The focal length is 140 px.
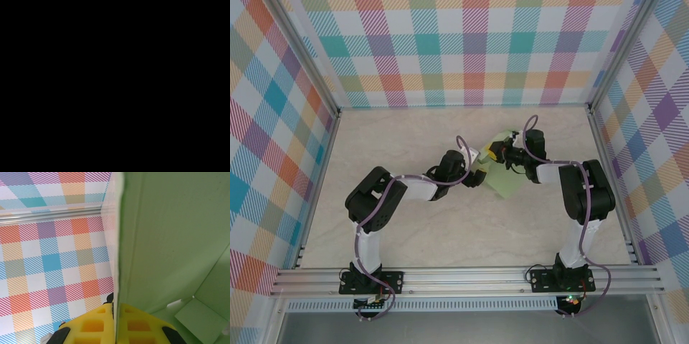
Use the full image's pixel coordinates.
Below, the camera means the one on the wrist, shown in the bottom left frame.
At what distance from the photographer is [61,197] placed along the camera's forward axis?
23.89 inches

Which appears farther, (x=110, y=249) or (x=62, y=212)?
(x=62, y=212)

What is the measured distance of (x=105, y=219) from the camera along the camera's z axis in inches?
25.62

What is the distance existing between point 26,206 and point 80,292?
48.1cm

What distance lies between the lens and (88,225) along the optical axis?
0.788m

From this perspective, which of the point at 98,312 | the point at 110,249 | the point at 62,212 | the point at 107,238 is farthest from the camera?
the point at 62,212

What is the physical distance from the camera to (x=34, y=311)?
2.297ft

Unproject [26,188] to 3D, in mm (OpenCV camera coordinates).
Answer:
(-312, -253, 505)

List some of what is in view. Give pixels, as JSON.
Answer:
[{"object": "paper box", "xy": [172, 243]}]

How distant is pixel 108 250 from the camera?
726 mm

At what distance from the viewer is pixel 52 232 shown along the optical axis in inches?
29.38

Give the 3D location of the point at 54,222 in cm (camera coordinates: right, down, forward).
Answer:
(-31.7, -19.4, 75.2)

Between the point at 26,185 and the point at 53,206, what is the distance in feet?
0.622

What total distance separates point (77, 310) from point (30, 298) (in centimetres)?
24.3

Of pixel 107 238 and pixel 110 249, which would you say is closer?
pixel 110 249

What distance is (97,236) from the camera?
79.3cm

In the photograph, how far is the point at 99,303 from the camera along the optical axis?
2.514 feet

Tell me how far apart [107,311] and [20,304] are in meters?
0.787
